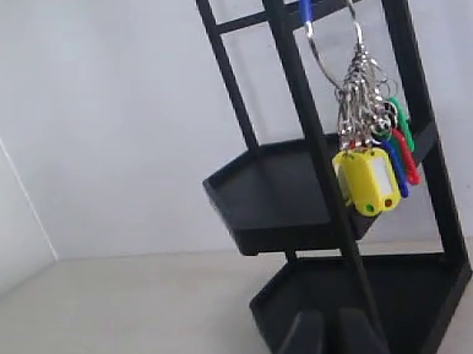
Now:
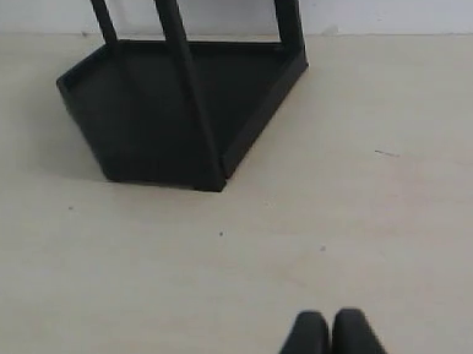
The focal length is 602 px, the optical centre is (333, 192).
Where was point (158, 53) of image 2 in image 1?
[334, 269]
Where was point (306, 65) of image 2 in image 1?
[471, 272]
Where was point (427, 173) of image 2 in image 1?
out of view
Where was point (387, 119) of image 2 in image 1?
out of view
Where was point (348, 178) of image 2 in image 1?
out of view
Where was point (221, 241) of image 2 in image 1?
out of view
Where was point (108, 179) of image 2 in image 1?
out of view
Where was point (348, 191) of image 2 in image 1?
out of view
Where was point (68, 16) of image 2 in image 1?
hidden
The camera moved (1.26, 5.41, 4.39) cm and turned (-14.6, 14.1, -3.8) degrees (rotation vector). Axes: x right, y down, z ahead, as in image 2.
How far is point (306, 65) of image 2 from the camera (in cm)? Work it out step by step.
In image 1: (471, 272)
Lens distortion: small
With the camera's turn undone = (471, 272) rotated by (14.6, -14.1, 3.8) degrees = (319, 121)
Shift in y = 121 − 65 = 56 px
Pixels from centre = 121 − 192 = -71 px
Depth = (focal length × move down − pixels from centre × move ahead) ÷ shift = (602 × 5.41 − (-71) × 4.39) ÷ 56 = (3256.82 − (-311.69)) ÷ 56 = 3568.51 ÷ 56 = 63.7 cm
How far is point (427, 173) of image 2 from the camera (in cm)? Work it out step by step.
In image 1: out of view, so can't triangulate
Depth by eye ≈ 45.6 cm
